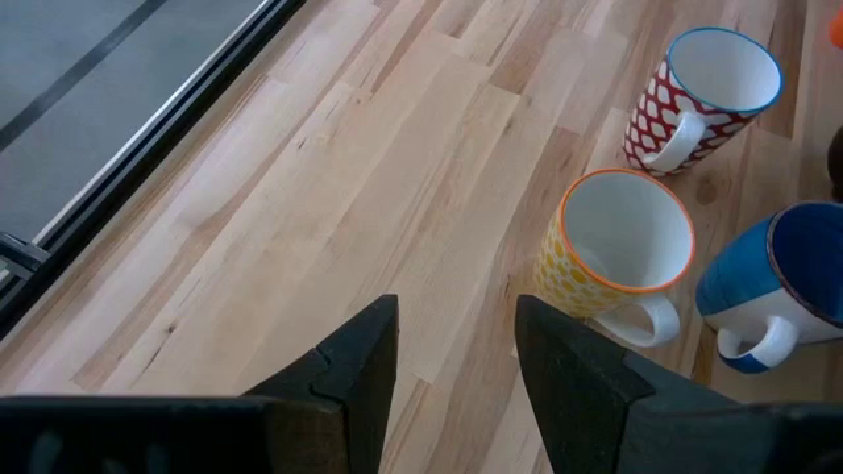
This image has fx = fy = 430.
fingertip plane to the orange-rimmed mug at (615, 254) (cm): 21.8
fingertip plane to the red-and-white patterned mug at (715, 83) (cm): 26.5
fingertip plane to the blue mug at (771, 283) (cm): 14.4
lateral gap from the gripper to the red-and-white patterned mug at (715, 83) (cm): right: 22.2
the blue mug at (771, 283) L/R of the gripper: right
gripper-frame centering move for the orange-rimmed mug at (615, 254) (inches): right: 5.6, down: 2.8
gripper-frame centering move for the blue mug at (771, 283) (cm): right: 20.7, down: 6.0
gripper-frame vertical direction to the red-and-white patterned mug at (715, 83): up
